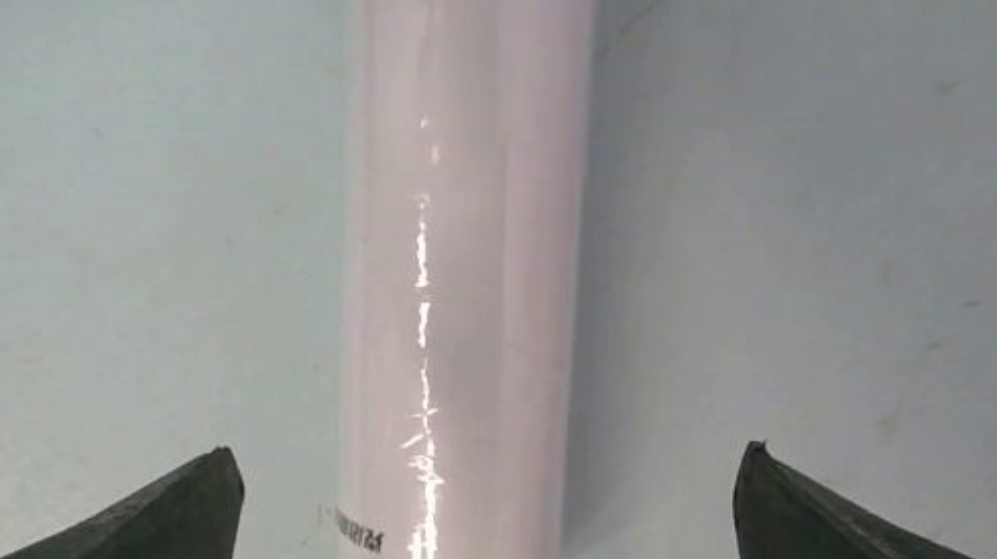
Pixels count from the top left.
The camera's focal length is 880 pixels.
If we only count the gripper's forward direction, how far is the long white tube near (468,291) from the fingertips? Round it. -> Looks like 7 centimeters.
